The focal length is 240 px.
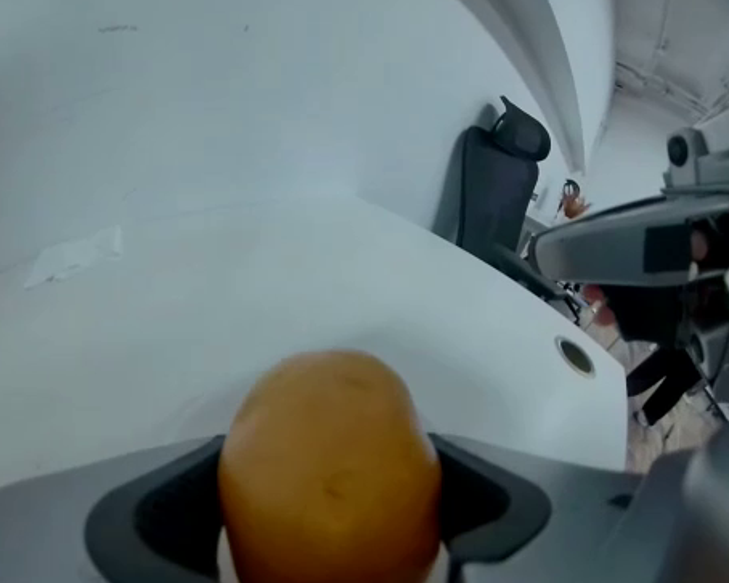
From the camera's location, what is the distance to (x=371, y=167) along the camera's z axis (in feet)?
1.816

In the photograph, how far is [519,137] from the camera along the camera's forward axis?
779 millimetres

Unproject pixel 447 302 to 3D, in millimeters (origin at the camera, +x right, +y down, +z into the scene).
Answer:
(92, 12, 267)

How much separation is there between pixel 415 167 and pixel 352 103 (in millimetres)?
280

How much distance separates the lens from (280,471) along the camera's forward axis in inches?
2.28

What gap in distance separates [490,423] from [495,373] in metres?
0.054

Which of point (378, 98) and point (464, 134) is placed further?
point (464, 134)

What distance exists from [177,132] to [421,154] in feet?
1.920

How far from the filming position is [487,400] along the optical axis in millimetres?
179

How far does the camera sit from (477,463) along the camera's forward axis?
0.068 metres

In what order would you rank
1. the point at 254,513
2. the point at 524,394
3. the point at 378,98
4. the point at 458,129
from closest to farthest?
the point at 254,513, the point at 524,394, the point at 378,98, the point at 458,129

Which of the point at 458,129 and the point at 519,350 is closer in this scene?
the point at 519,350

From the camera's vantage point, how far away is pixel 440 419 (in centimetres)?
15.6

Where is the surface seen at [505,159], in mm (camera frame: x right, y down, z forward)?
(532, -499, 819)

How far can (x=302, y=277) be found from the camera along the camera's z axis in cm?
23.9

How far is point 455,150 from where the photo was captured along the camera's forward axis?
73.0 centimetres

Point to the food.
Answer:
[331, 464]

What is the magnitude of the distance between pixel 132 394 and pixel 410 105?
70.6cm
